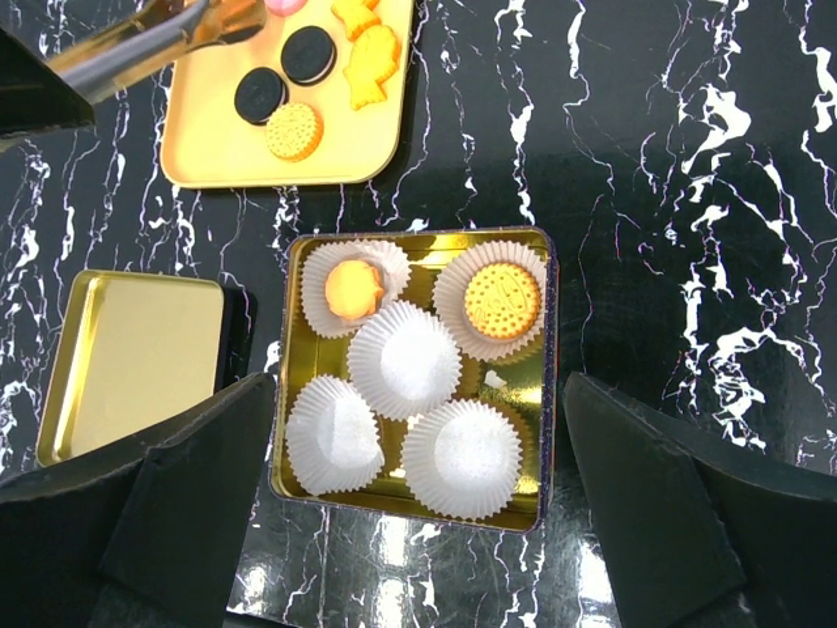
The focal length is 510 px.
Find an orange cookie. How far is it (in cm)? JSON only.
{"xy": [353, 288], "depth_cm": 35.3}
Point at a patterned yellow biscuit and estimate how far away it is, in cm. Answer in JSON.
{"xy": [502, 301], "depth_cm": 32.3}
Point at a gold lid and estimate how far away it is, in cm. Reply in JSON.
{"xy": [131, 360], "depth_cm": 43.7}
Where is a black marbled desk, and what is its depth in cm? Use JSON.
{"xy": [654, 196], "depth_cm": 32.0}
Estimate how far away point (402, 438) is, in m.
0.324
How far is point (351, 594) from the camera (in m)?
0.350
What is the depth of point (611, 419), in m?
0.112
